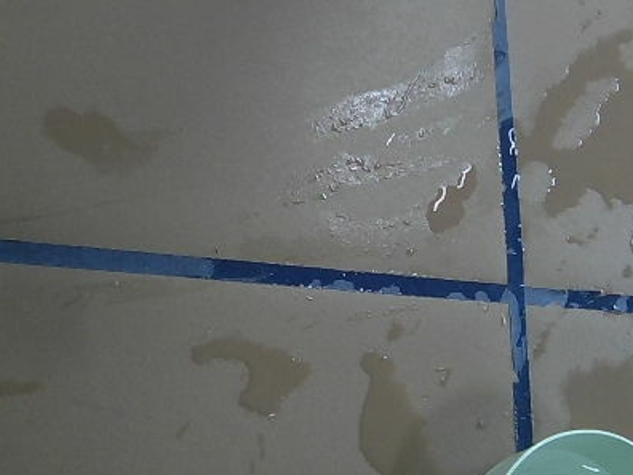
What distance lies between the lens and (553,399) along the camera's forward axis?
37.9 cm

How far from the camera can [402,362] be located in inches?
14.11

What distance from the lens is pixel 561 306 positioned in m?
0.40

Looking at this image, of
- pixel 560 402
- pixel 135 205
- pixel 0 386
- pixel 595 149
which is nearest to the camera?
pixel 0 386

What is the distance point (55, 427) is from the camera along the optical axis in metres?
0.30

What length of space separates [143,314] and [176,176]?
0.216ft

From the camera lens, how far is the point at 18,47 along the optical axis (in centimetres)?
34.1

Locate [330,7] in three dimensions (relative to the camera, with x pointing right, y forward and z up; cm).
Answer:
(0.7, 39.7, 12.1)

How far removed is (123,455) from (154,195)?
11.4cm

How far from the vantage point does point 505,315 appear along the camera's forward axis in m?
0.38

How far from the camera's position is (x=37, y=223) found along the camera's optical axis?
0.32m

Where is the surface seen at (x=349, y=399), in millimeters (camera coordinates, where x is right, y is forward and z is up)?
(15, 345, -76)

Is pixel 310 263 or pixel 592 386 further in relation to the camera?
pixel 592 386

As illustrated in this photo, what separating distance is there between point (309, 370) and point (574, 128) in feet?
0.71

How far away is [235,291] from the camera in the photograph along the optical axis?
342mm

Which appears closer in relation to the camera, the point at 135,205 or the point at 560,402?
the point at 135,205

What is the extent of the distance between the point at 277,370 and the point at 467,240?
12.3 cm

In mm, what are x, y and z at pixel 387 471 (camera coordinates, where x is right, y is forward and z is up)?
(33, 342, -109)

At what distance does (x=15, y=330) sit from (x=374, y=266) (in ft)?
0.54

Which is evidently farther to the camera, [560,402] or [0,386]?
[560,402]

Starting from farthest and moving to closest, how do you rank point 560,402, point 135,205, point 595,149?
point 595,149 → point 560,402 → point 135,205

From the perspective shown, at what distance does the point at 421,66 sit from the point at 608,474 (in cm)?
23.2

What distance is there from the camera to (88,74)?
1.141 ft
